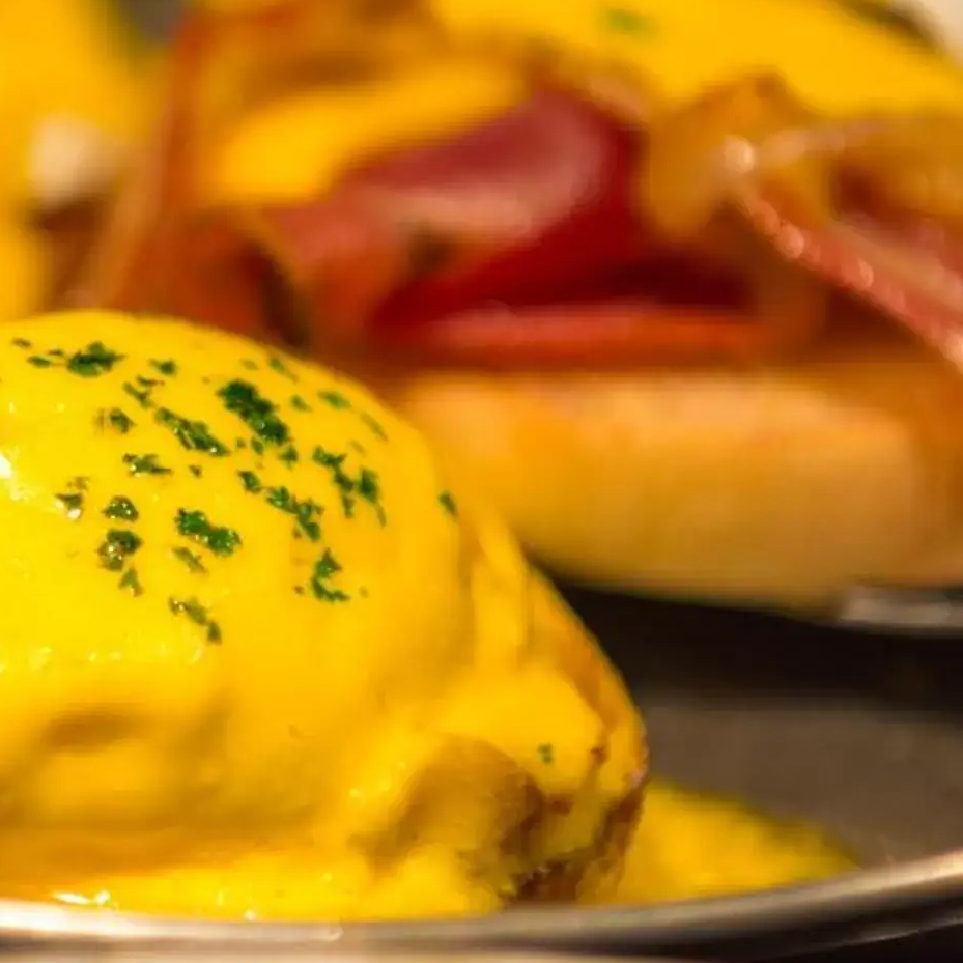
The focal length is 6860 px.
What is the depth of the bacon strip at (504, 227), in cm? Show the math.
Endpoints: (271, 294), (801, 280)
True size ≈ 4.8 cm
Size in pixels = √((801 - 271)² + (294 - 280)²) = 530 px
Depth = focal length × true size / size in pixels = 6860 × 4.8 / 530 = 62.1 cm
